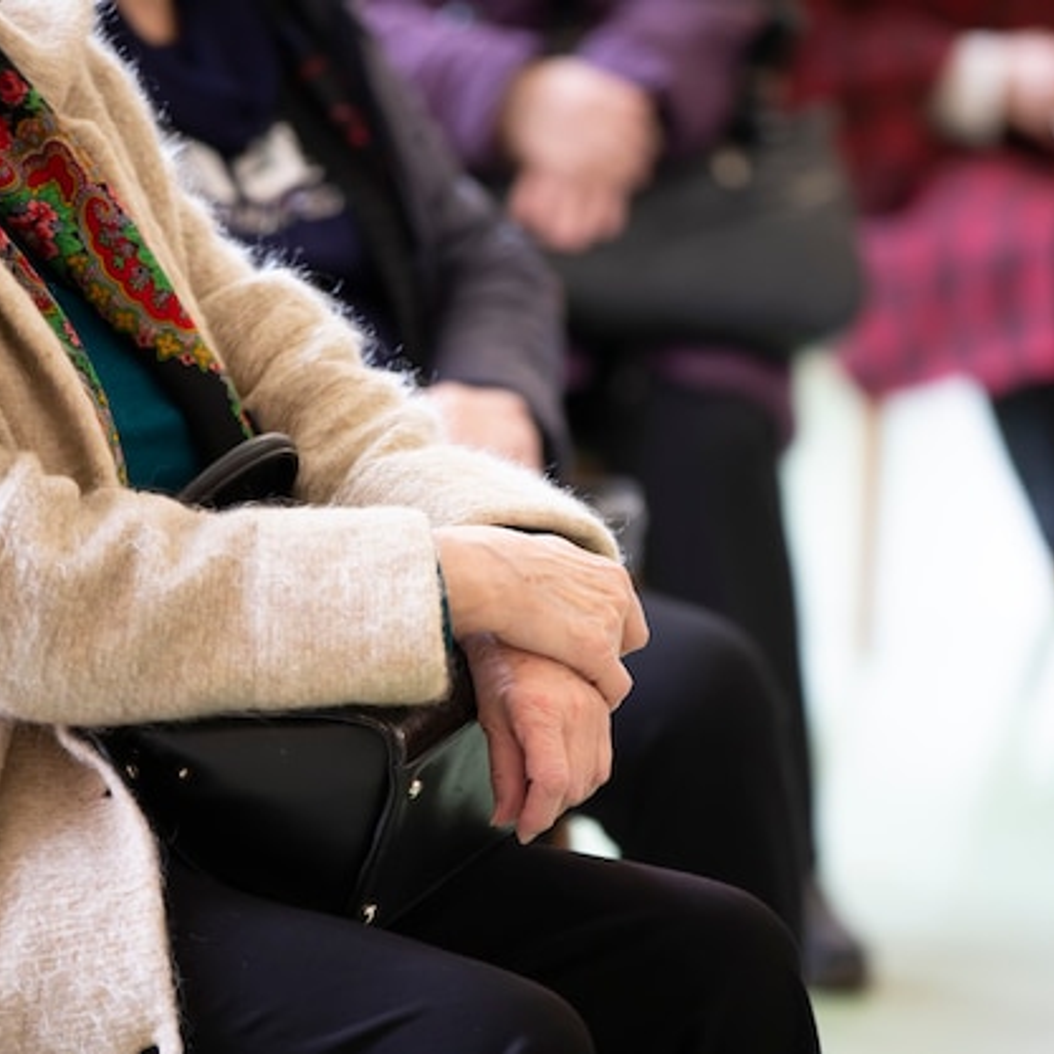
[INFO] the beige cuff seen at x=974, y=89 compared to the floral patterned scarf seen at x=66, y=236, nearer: The floral patterned scarf
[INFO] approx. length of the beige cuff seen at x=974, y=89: 0.4 feet
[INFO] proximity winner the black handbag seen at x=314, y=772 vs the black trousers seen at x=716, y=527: The black handbag
